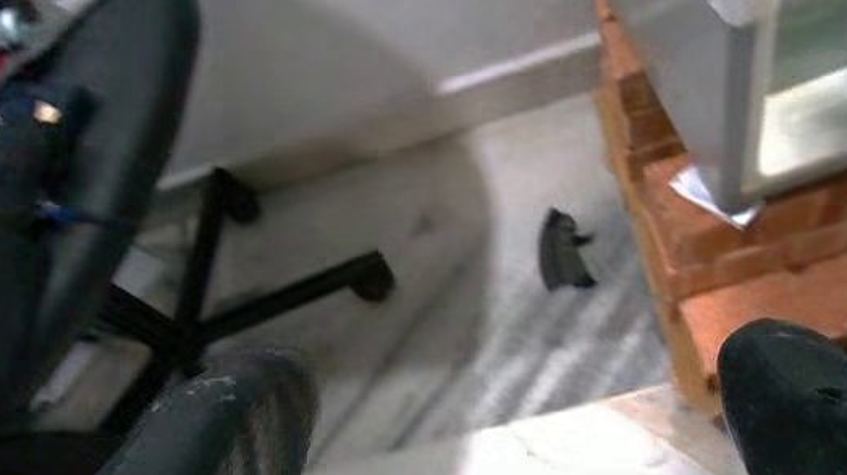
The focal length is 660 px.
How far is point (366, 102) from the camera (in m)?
0.969
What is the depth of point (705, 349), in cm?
71.0
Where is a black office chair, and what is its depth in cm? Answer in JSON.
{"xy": [110, 204], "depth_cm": 46.9}
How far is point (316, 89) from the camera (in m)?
0.934
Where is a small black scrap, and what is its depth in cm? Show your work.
Position in the image: (566, 251)
Opposite edges: (538, 251), (582, 246)
Span in the image = √((582 - 538)² + (251 - 246)²) = 44 px
Actual span ≈ 5.9 cm
Distance = focal length · actual span / span in the image = 660 · 5.9 / 44 = 88.5 cm
